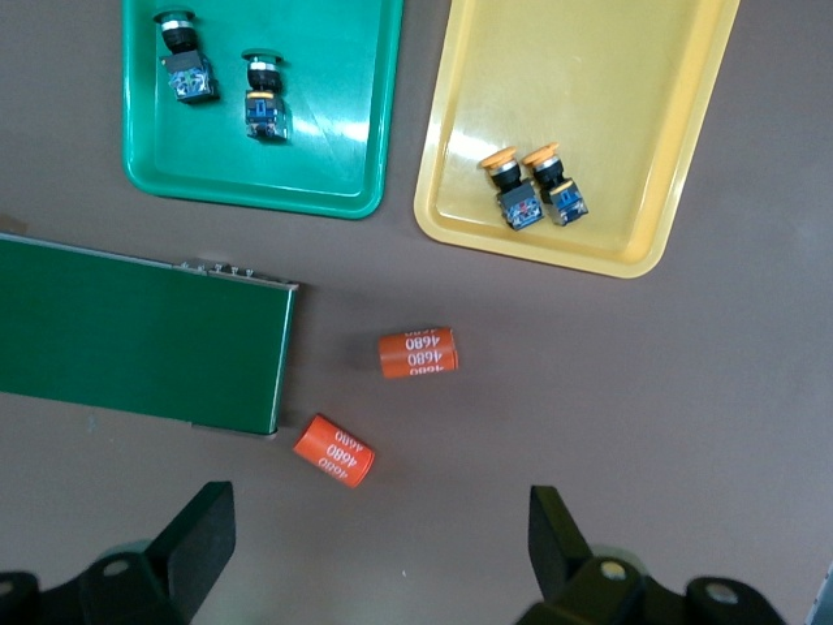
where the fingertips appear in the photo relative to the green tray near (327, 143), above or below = below
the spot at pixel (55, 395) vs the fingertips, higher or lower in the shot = higher
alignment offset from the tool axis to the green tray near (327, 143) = left: 8.0 centimeters / up: 19.2 centimeters
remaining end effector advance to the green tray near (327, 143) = 37.3 centimeters
